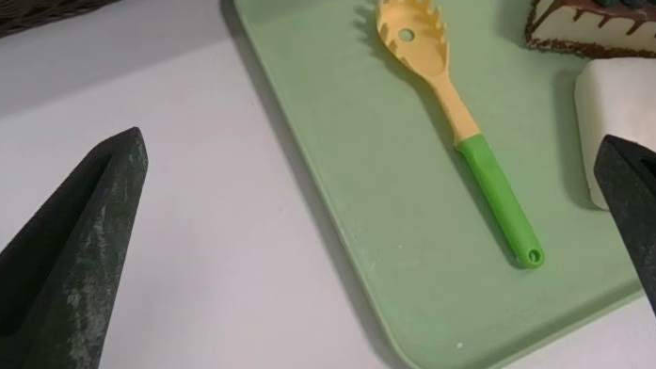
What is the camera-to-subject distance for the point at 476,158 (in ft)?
1.064

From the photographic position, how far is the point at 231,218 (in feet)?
1.040

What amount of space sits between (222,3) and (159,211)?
5.16 inches

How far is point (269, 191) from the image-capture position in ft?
1.062

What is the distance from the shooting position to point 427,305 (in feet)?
1.019

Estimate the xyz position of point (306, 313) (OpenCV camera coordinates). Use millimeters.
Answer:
(-11, 64, 305)

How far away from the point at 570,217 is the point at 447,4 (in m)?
0.146

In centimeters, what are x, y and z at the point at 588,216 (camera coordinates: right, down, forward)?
(14.3, 1.7, 33.4)

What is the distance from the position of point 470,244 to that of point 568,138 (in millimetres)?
89

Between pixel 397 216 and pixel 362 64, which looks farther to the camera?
pixel 362 64

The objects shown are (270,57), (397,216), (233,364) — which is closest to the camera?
(233,364)

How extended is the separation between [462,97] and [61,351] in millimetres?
300

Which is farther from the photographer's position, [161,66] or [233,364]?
[161,66]

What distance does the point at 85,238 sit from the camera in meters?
0.091

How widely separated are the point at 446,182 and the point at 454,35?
9.3 centimetres

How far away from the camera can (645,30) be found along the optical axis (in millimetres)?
334

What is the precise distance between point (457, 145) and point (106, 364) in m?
0.210

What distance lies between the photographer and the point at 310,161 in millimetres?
320

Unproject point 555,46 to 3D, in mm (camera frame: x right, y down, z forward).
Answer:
(135, -82, 358)

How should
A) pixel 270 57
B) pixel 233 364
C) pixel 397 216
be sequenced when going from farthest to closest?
pixel 270 57 → pixel 397 216 → pixel 233 364

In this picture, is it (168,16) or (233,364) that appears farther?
(168,16)

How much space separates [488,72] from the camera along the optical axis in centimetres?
35.7

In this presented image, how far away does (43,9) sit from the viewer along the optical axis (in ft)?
1.062
